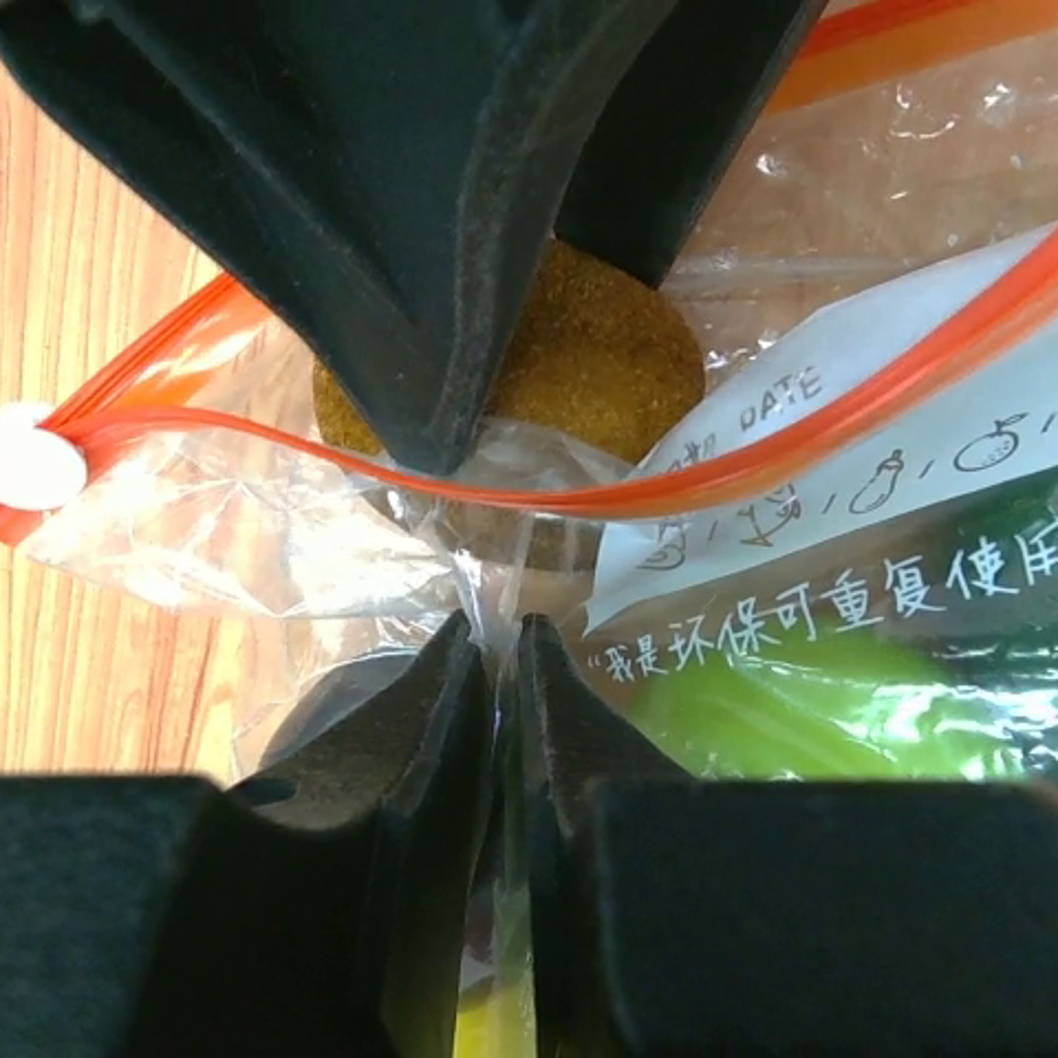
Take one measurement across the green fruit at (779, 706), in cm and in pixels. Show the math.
True span ≈ 6.6 cm
Edge pixels: (629, 706), (988, 706)
Span in pixels = 988 - 629 = 359 px
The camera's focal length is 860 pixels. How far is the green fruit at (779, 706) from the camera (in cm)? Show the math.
Distance = focal length × true span / span in pixels = 860 × 6.6 / 359 = 15.8 cm
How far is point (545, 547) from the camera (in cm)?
13.9
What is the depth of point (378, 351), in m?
0.110
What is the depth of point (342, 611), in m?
0.176
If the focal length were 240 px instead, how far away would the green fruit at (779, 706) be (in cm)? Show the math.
Distance = focal length × true span / span in pixels = 240 × 6.6 / 359 = 4.4 cm
